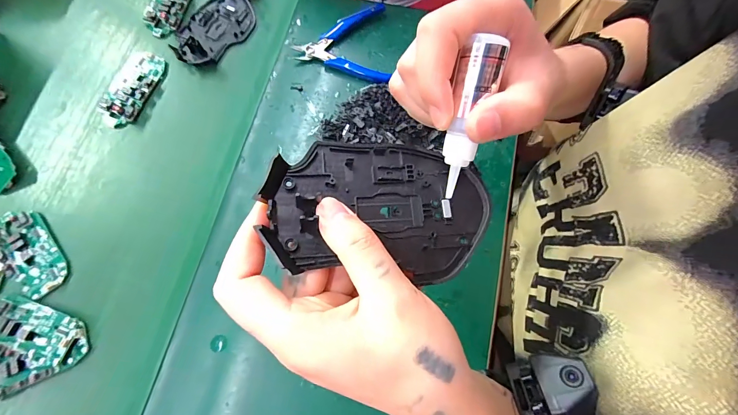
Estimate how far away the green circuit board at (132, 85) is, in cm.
38.2
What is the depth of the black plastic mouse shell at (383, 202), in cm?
16.9
